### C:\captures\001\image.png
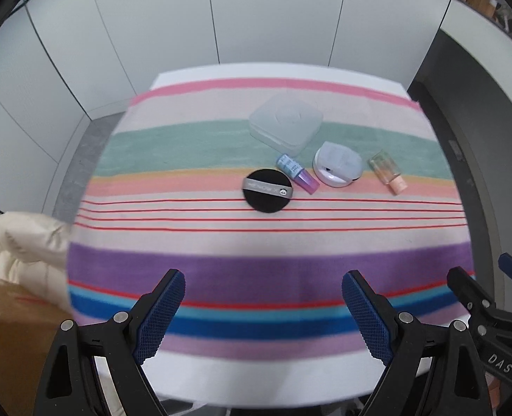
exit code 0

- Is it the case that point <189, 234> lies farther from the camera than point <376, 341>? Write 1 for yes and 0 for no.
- 1
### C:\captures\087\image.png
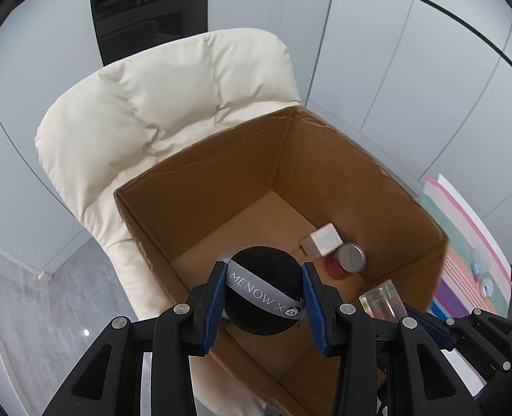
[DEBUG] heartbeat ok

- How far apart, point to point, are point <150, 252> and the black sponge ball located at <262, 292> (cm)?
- about 14.3 centimetres
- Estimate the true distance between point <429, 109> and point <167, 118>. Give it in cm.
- about 113.1 centimetres
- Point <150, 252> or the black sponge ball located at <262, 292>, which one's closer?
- the black sponge ball located at <262, 292>
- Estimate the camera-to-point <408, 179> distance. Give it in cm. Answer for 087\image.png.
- about 105.4 centimetres
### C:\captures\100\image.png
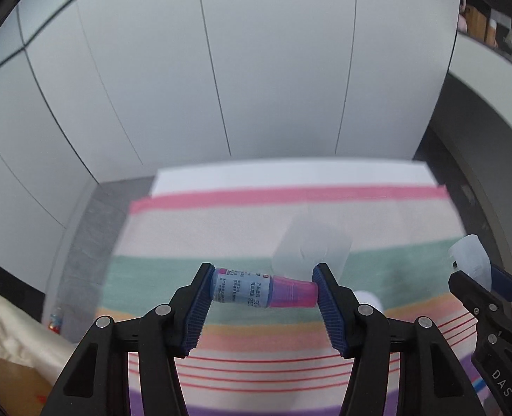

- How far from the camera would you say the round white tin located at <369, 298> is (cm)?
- about 20.4 centimetres
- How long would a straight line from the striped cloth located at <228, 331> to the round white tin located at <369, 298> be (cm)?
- about 16.4 centimetres
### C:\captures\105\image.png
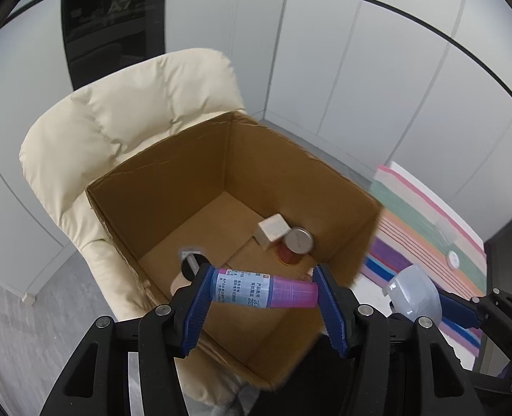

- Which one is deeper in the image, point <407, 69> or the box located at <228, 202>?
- point <407, 69>
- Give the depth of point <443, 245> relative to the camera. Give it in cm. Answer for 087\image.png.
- about 19.8 centimetres
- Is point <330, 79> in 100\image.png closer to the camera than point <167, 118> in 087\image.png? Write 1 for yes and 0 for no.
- 0
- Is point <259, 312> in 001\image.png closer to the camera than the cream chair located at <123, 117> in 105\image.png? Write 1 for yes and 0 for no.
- 1
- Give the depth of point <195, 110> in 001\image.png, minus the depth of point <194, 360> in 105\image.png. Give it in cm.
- 8.2 centimetres
